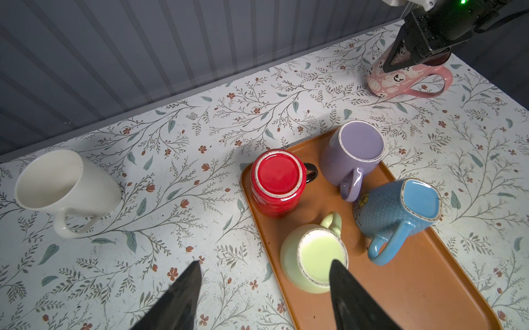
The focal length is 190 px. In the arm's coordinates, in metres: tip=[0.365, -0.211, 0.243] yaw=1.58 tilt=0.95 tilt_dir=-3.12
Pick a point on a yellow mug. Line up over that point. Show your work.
Yellow mug: at (315, 257)
Spot straight below the gripper: (265, 270)
Offset right in the image ≈ 0.056 m
Offset up in the image ≈ 0.012 m
Image right, in the arm's axes = (cos(yaw), sin(yaw)) = (cos(1.58), sin(1.58)) = (-0.009, 1.000)
Image up, in the arm's axes = (-sin(yaw), cos(yaw)) = (-1.000, -0.009)
Move = offset right × image right + offset up × image up = 0.056 × (-0.009, 1.000) + 0.012 × (-1.000, -0.009) = (-0.013, 0.056) m
Goal = tip + move = (0.365, -0.211) + (-0.013, 0.056) = (0.352, -0.155) m
Length of the move = √((-0.013)² + 0.056²) = 0.057 m
Already lined up (within 0.02 m)? 0.057 ≥ 0.02, so no
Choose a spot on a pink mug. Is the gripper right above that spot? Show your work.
Pink mug: at (401, 82)
Spot straight below the gripper: (265, 270)
Offset right in the image ≈ 0.273 m
Offset up in the image ≈ 0.308 m
Image right, in the arm's axes = (cos(yaw), sin(yaw)) = (cos(1.58), sin(1.58)) = (-0.009, 1.000)
Image up, in the arm's axes = (-sin(yaw), cos(yaw)) = (-1.000, -0.009)
Move = offset right × image right + offset up × image up = 0.273 × (-0.009, 1.000) + 0.308 × (-1.000, -0.009) = (-0.310, 0.270) m
Goal = tip + move = (0.365, -0.211) + (-0.310, 0.270) = (0.055, 0.059) m
Length of the move = √((-0.310)² + 0.270²) = 0.411 m
Lined up (within 0.02 m)? 0.411 ≥ 0.02, so no
